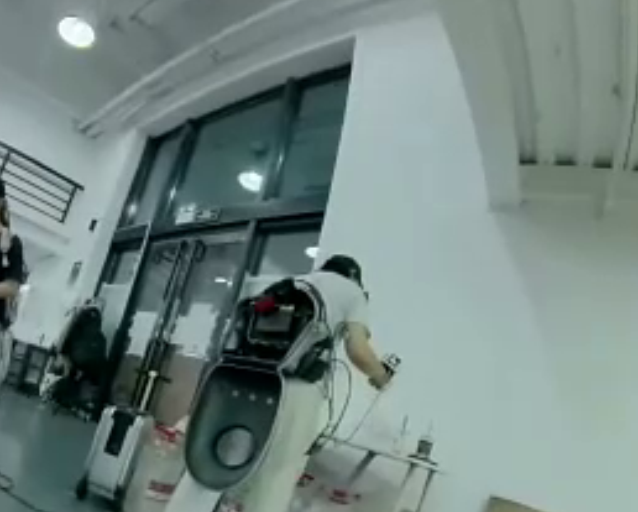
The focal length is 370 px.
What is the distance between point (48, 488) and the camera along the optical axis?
1270 millimetres

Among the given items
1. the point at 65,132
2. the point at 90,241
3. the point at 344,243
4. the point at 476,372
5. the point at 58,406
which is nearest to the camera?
the point at 476,372

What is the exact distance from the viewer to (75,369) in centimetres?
371.6

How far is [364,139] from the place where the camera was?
3337 mm

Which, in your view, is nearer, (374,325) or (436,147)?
(374,325)

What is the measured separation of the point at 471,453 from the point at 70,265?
5.482 metres

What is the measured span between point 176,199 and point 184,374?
2.574m

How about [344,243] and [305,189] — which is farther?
[305,189]

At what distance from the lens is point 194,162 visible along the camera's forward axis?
5172 mm

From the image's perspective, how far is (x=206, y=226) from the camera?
162.72 inches

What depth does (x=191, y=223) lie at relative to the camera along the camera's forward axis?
166.62 inches

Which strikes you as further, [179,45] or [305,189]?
[179,45]

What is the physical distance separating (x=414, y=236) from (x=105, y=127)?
5.578 m

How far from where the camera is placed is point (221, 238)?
404.3 centimetres

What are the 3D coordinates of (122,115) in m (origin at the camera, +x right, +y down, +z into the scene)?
(-2.881, -2.459, 5.598)

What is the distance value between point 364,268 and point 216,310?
1632mm

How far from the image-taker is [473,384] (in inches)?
84.67

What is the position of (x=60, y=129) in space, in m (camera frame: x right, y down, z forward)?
(-4.105, -2.516, 5.581)

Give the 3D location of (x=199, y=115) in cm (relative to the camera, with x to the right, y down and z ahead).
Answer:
(-156.2, -210.2, 539.6)

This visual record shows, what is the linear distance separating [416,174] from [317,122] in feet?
5.843

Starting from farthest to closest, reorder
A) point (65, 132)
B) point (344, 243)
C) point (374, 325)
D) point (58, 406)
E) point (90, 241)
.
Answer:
point (65, 132)
point (90, 241)
point (58, 406)
point (344, 243)
point (374, 325)

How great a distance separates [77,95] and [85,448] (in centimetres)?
600.5

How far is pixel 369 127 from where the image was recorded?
338.5 cm
